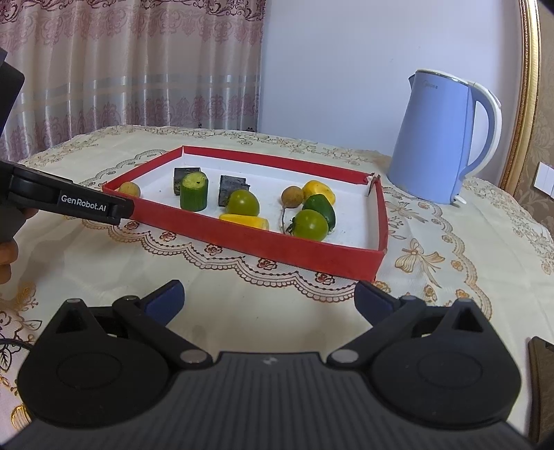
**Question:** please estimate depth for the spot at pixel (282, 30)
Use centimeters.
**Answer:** 109.8 centimeters

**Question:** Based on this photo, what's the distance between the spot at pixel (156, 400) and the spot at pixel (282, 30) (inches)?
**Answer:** 58.4 inches

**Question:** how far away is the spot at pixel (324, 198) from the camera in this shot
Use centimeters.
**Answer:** 27.9 centimeters

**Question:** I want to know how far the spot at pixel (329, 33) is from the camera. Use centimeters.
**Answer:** 98.1 centimeters

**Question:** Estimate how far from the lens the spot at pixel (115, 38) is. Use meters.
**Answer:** 0.691 meters

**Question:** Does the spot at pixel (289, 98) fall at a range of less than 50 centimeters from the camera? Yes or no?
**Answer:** no

